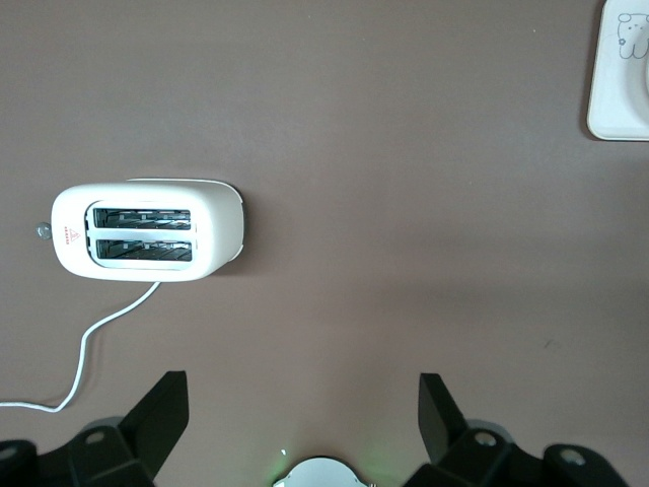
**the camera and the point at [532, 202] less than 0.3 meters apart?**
No.

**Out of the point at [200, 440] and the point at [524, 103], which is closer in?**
The point at [524, 103].

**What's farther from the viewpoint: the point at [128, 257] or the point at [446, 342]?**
The point at [446, 342].

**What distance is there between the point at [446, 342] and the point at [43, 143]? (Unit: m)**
Roughly 0.761 meters.

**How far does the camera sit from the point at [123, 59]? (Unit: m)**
Roughly 0.620 meters.

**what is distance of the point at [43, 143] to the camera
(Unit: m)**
Roughly 0.645 meters.

